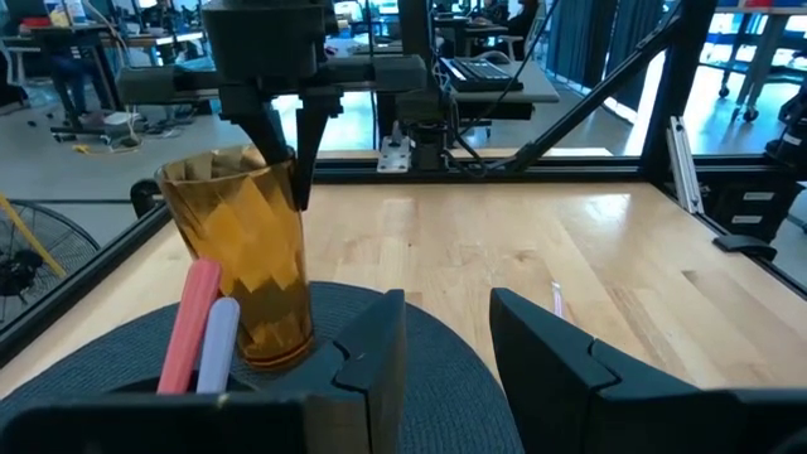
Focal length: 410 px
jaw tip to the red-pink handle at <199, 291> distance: 185 millimeters.
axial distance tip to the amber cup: 138 millimeters.
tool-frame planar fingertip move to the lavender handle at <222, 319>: Left 115 millimeters, down 70 millimeters.
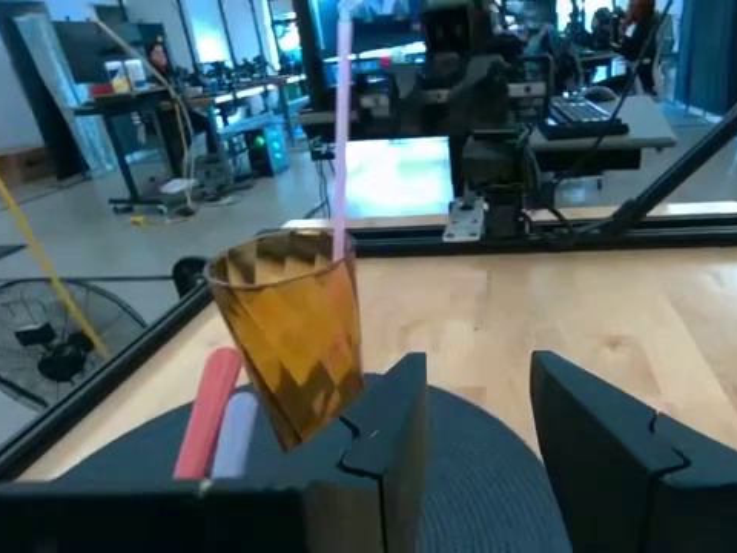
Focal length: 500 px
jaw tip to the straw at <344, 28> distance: 238 millimeters.
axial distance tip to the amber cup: 157 millimeters.
